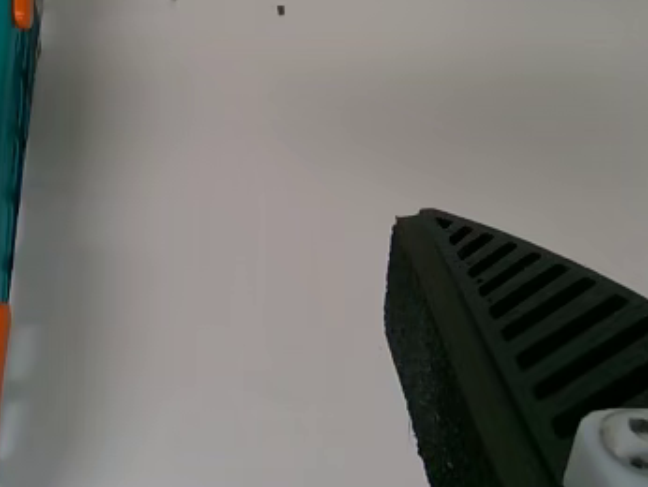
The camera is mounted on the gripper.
Query: Checking: how far is point (581, 392) from my camera right now? In inches, please. Answer in a sentence.
Result: The camera is separated from point (581, 392) by 3.3 inches.
Query: the depth at point (263, 450)? In inches, please. Answer in a sentence.
Result: Point (263, 450) lies at roughly 13.0 inches from the camera.
Query: Is point (559, 184) in excess of 7 inches from the lens? (Y/N)
Result: Y
Query: Say which is more distant from the camera: point (549, 102) or point (64, 364). Answer in a sentence.
Result: Between point (549, 102) and point (64, 364), the greater distance from the camera belongs to point (549, 102).
